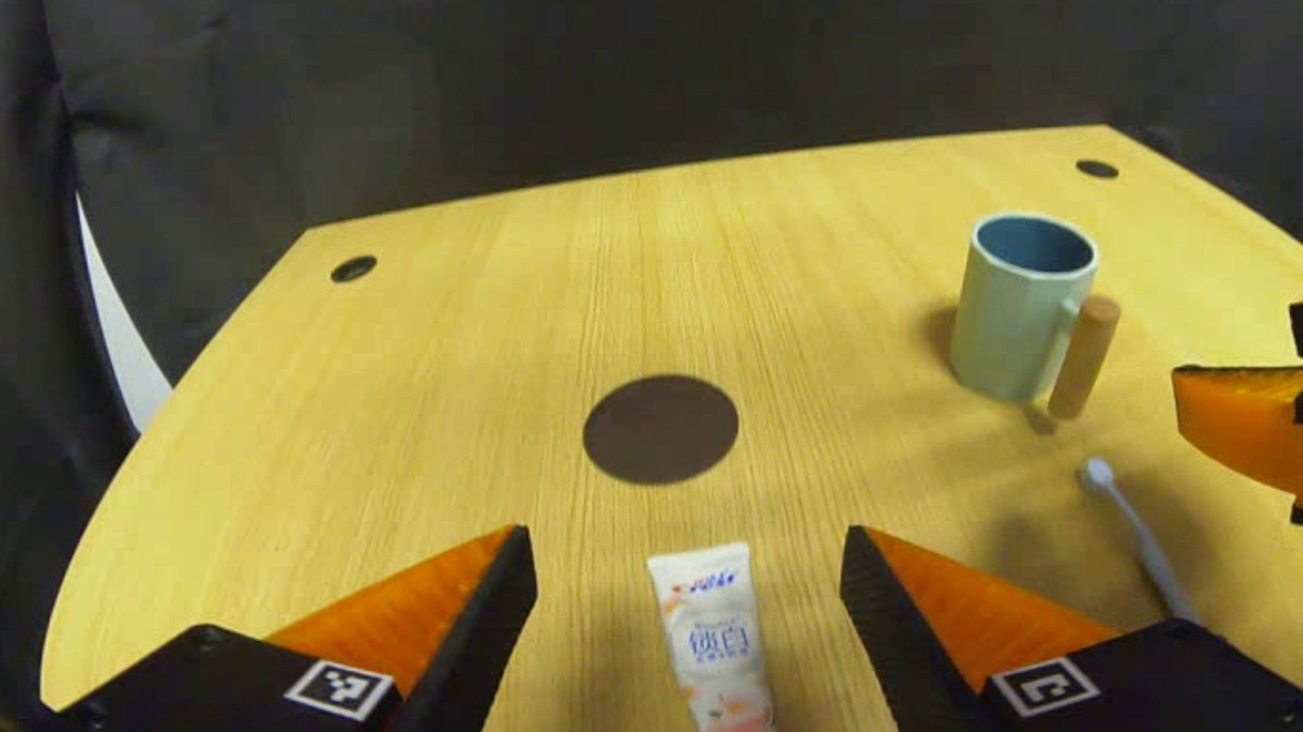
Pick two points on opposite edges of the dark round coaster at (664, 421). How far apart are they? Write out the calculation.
Real span ≈ 9.0 cm
Opposite edges: (584, 442), (737, 417)
Span in pixels = √((737 - 584)² + (442 - 417)²) = 155 px
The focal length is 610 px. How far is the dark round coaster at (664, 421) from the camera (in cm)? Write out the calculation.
Distance from the camera = focal length × real span / span in pixels = 610 × 9.0 / 155 = 35.4 cm
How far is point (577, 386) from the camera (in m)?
0.383
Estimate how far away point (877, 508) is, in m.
0.266
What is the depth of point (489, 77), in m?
0.613
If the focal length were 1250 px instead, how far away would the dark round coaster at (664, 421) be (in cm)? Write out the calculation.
Distance from the camera = focal length × real span / span in pixels = 1250 × 9.0 / 155 = 72.6 cm
